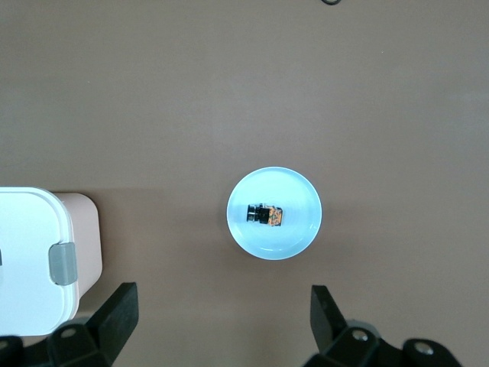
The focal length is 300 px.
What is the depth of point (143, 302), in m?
0.619
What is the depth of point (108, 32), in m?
0.571
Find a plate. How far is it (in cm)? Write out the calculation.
Pixel: (277, 186)
Opposite edges: (227, 213), (321, 213)
Span in pixels = 321 - 227 = 94 px
Actual span ~ 18.3 cm
Distance from the camera = focal length * actual span / span in pixels = 300 * 18.3 / 94 = 58.4 cm
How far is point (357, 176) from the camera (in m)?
0.583
